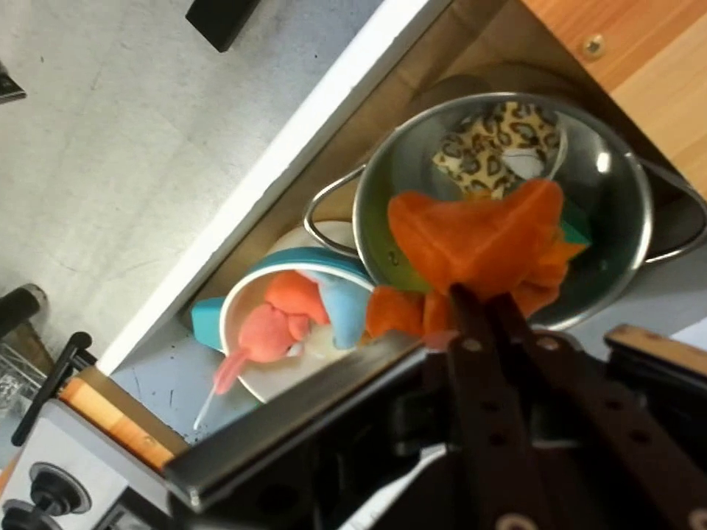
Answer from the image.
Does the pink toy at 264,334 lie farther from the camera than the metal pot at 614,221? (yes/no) yes
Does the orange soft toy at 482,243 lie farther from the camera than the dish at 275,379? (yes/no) no
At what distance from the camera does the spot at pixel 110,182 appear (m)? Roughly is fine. 1.04
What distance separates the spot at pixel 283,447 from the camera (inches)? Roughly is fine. 4
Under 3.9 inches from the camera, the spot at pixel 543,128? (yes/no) no
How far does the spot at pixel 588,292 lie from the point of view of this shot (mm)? 257
